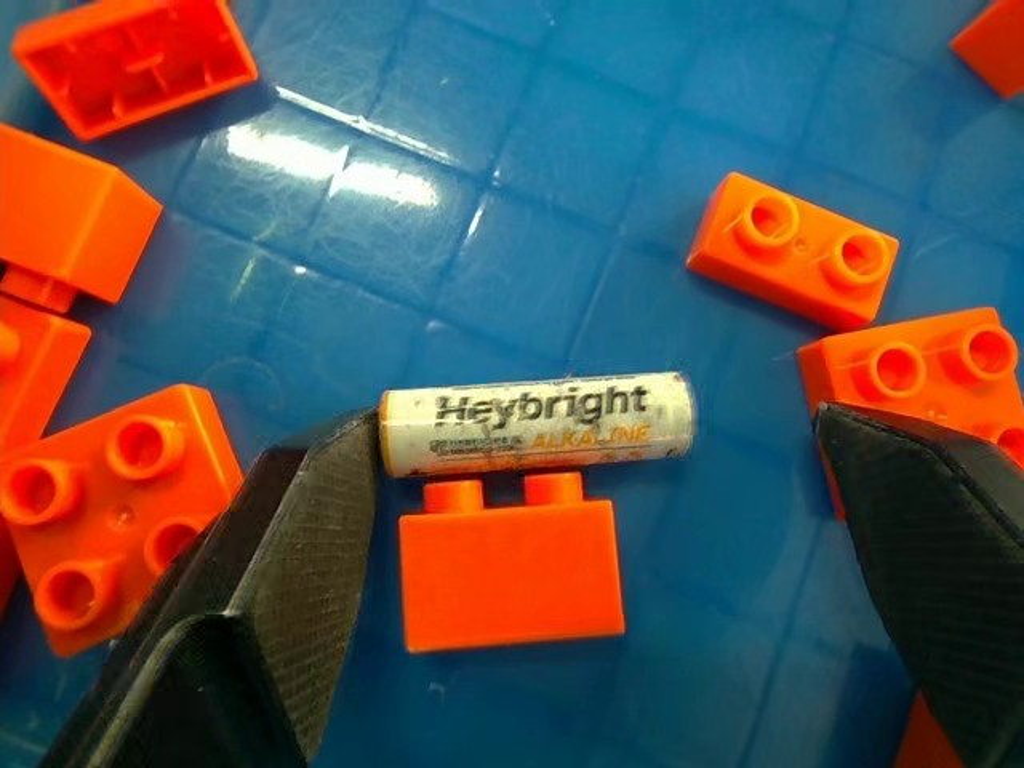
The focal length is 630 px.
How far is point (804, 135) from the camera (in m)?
0.121
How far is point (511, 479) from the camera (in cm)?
10.4
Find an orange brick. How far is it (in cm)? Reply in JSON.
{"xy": [508, 575], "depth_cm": 9.0}
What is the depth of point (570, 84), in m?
0.119
